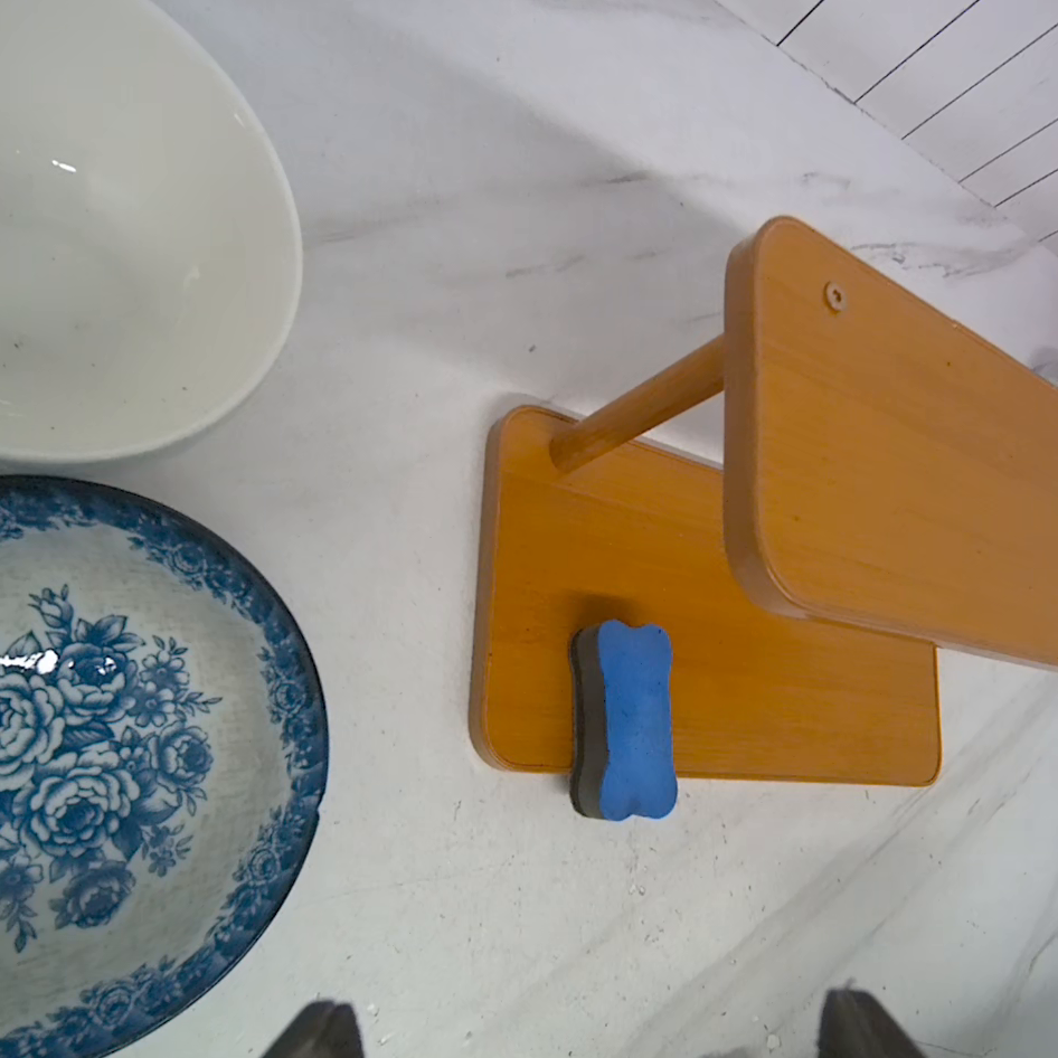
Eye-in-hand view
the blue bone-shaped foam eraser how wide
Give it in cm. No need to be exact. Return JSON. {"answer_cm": 4}
